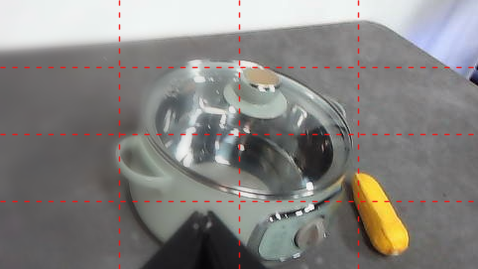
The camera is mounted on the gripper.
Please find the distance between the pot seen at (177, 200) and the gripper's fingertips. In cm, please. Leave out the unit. 31.0
